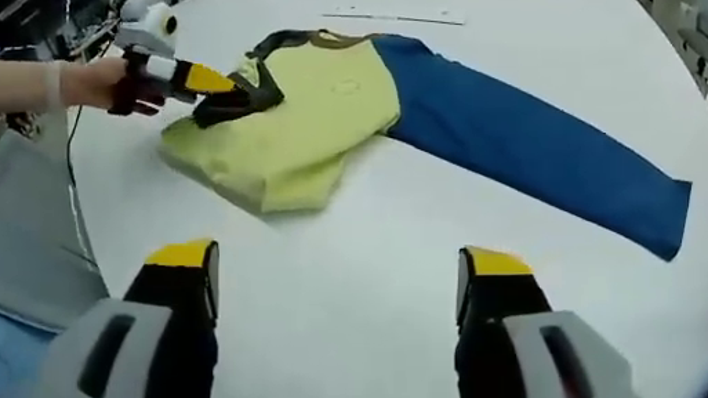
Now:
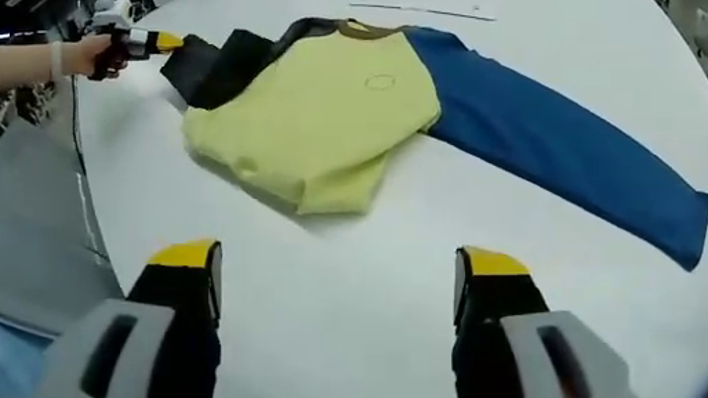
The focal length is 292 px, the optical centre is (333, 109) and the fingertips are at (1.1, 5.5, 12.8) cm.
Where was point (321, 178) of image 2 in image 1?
[281, 177]
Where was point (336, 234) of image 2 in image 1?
[299, 231]
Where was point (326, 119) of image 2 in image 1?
[292, 124]
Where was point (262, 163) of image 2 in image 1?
[233, 165]
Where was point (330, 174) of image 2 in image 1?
[290, 174]
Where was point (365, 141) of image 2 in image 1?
[326, 142]
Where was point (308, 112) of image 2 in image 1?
[276, 118]
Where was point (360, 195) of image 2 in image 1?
[318, 193]
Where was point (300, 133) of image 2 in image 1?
[267, 137]
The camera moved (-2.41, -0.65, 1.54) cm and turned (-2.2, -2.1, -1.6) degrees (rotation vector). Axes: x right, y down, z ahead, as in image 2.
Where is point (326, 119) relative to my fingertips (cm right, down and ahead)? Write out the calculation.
In image 1: (292, 124)
Lens distortion: small
Corrected for the turn = (292, 124) rotated by (2.2, 2.1, 1.6) degrees = (303, 112)
Disparity in x = 303 - 326 = -23 px
Pixels from centre = 303 - 333 = -30 px
Depth = (focal length * move right - pixels from centre * move ahead) / disparity = (292 * (-2.41) - (-30) * 1.54) / (-23) = (-703.72 - (-46.2)) / (-23) = -657.52 / (-23) = 28.6 cm
Right of the camera = (x - centre x) * depth / focal length = (326 - 333) * 28.6 / 292 = -0.7 cm
Down from the camera = (y - centre y) * depth / focal length = (119 - 109) * 28.6 / 292 = 1.0 cm
Offset = (right, down, depth) - fingertips = (-0.7, 1.0, 28.6) - (1.1, 5.5, 12.8) = (-1.8, -4.5, 15.8) cm
Would closing now pinch that exact spot? no
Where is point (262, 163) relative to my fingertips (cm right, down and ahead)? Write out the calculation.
In image 1: (233, 165)
Lens distortion: too large to triangulate
Estimated depth: about 23.3 cm
Right of the camera: about -5.8 cm
Down from the camera: about 4.5 cm
Offset = (right, down, depth) - fingertips = (-5.8, 4.5, 23.3) - (1.1, 5.5, 12.8) = (-6.9, -1.0, 10.5) cm
Would closing now pinch that exact spot? no
